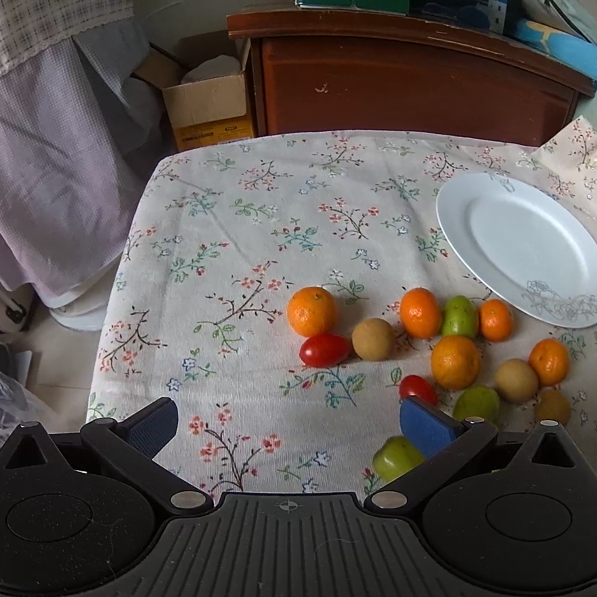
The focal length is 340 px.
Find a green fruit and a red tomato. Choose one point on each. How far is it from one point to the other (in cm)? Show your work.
Green fruit: at (461, 320), depth ~ 20.2 cm
Red tomato: at (320, 351), depth ~ 20.1 cm
Gap across the image ~ 9.4 cm
Depth gap = 20.2 - 20.1 = 0.1 cm
Distance = sqrt(gap across the image**2 + depth gap**2) = sqrt(9.4**2 + 0.1**2) = 9.4 cm
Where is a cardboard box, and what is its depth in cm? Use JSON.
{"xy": [208, 113], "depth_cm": 43.5}
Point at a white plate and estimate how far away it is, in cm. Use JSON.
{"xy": [512, 235], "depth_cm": 27.2}
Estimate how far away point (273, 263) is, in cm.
26.3
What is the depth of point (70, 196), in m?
0.411
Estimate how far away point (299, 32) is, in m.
0.251
